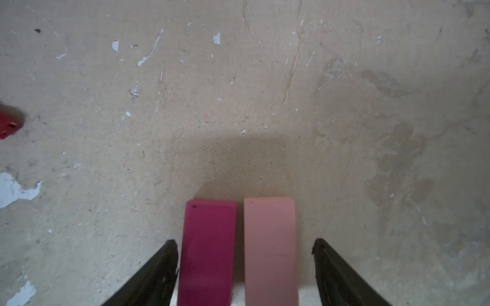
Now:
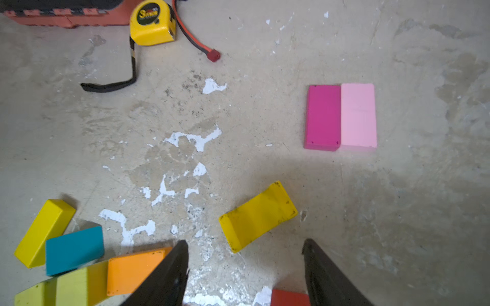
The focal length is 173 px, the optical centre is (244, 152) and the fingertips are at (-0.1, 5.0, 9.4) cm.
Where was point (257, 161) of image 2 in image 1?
out of view
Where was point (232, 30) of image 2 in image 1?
[46, 61]
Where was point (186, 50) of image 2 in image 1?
out of view
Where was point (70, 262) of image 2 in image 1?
out of view
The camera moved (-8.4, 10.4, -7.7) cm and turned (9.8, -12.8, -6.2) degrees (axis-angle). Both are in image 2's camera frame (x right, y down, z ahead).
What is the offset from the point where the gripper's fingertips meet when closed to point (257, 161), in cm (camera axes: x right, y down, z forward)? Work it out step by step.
Match in image 1: out of view, so can't triangulate
Depth by eye ≈ 17.6 cm
Right of the camera = (x - centre x) × depth / focal length = (257 - 244) × 17.6 / 173 = 1.3 cm
Down from the camera = (y - centre y) × depth / focal length = (161 - 152) × 17.6 / 173 = 0.9 cm
From the fingertips = (right, down, depth) - fingertips = (1.3, 0.9, 17.6) - (-0.1, 5.0, 9.4) = (1.4, -4.1, 8.2) cm
Would the fingertips close on that exact spot? no
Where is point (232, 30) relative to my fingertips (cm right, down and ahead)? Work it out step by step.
Match in image 1: (46, 61)
Lens distortion: small
With the camera's turn undone = (46, 61) rotated by (-9.8, 12.8, 6.2) degrees = (134, 94)
Disparity in x = 134 - 232 = -98 px
Pixels from centre = 134 - 244 = -110 px
Depth = (focal length × move right - pixels from centre × move ahead) / disparity = (173 × (-8.4) - (-110) × (-7.7)) / (-98) = (-1453.2 - 847) / (-98) = -2300.2 / (-98) = 23.5 cm
Right of the camera ≈ -1.6 cm
Down from the camera ≈ -15.5 cm
From the fingertips = (right, down, depth) - fingertips = (-1.6, -15.5, 23.5) - (-0.1, 5.0, 9.4) = (-1.5, -20.5, 14.1) cm
Would the fingertips close on that exact spot? no
